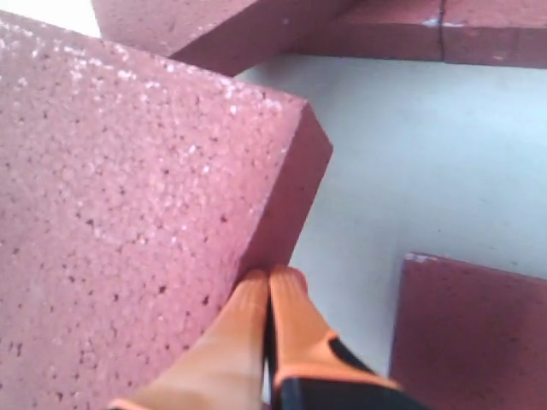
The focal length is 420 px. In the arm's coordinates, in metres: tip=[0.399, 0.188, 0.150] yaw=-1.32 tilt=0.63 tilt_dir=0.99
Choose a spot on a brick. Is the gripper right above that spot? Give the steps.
Brick: pixel (470, 345)
Going straight down, the gripper lands at: (382, 261)
Gap right in the image ≈ 0.050 m
Gap up in the image ≈ -0.034 m
Image right, in the arm's axes = (cos(yaw), sin(yaw)) = (cos(-1.32), sin(-1.32)) = (0.248, -0.969)
Image up, in the arm's axes = (-sin(yaw), cos(yaw)) = (0.969, 0.248)
Move = gap right · image right + gap up · image up = 0.050 · (0.248, -0.969) + (-0.034) · (0.969, 0.248) = (-0.021, -0.057) m
Goal = tip + move = (0.399, 0.188) + (-0.021, -0.057) = (0.378, 0.131) m
Length of the move = √((-0.021)² + (-0.057)²) = 0.061 m
Lined up (within 0.02 m)? 0.061 ≥ 0.02, so no
